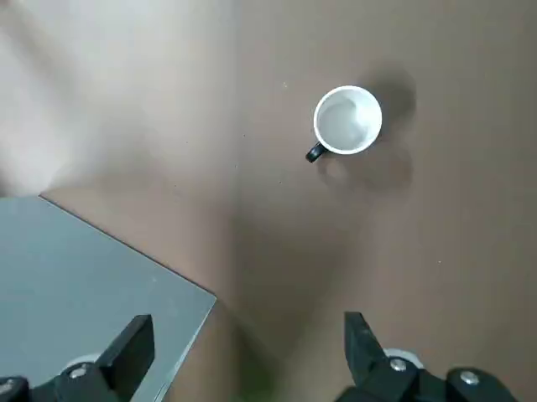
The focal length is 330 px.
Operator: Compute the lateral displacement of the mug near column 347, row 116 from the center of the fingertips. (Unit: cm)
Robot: right 13.6
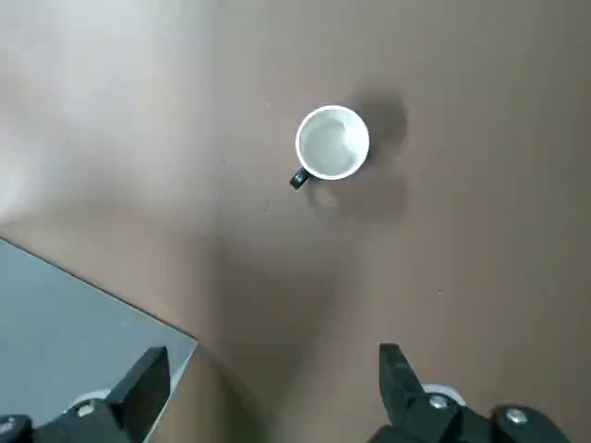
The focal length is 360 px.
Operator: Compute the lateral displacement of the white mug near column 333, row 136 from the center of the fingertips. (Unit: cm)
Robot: right 6.3
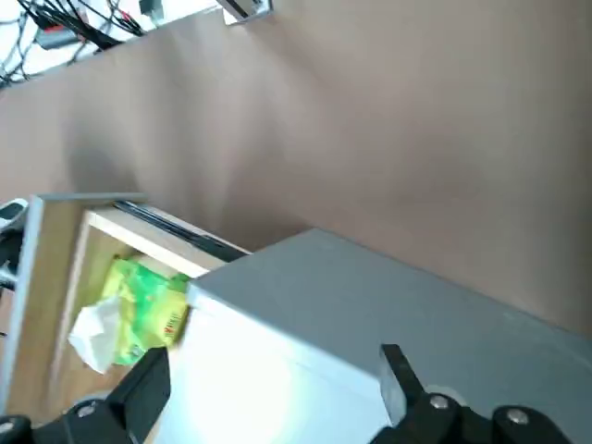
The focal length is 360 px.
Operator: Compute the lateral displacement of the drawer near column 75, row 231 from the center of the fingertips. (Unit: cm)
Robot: left 24.0
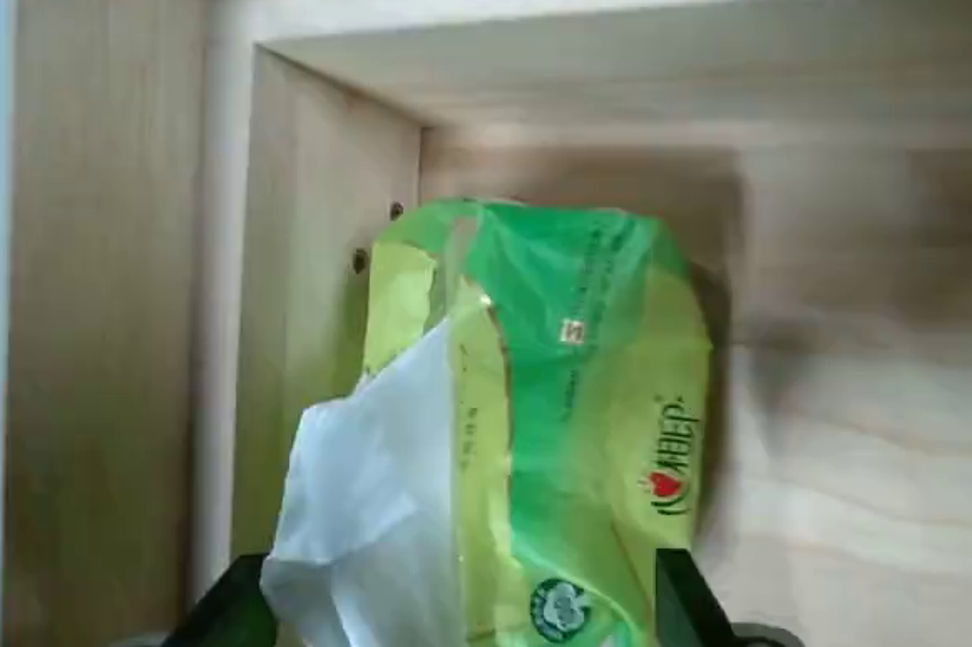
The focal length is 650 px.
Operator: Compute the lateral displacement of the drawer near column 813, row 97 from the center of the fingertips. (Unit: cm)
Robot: right 9.1
